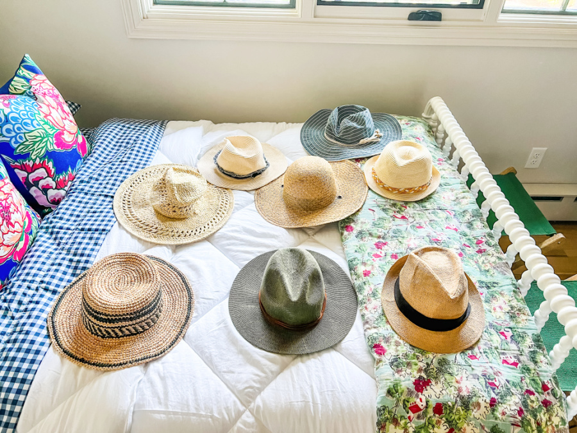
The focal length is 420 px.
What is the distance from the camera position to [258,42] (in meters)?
1.93

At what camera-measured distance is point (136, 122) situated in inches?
75.5

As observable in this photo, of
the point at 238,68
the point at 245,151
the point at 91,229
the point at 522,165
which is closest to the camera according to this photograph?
the point at 91,229

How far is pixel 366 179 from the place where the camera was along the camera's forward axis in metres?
1.64

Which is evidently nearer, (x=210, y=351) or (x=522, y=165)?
(x=210, y=351)

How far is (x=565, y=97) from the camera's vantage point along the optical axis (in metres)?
2.13

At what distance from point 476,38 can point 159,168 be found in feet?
5.02

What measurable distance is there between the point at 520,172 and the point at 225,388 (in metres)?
2.12

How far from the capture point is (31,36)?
6.35ft

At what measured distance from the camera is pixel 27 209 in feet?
4.59

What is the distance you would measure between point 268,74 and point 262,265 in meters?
1.09

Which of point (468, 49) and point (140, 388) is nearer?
point (140, 388)

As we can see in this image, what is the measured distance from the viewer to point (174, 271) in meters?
1.33

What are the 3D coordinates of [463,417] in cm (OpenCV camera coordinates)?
(42, 48, 101)

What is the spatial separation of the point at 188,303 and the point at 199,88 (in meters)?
1.22

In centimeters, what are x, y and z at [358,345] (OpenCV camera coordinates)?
(19, 35, 115)

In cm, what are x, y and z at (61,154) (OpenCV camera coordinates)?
(-85, -23, 156)

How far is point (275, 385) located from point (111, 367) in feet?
1.39

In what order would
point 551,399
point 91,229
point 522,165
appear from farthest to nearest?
point 522,165, point 91,229, point 551,399

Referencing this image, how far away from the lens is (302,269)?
1.20 metres

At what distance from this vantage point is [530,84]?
6.85 ft

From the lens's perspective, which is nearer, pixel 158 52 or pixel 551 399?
pixel 551 399

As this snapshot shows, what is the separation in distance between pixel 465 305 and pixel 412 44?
4.32ft
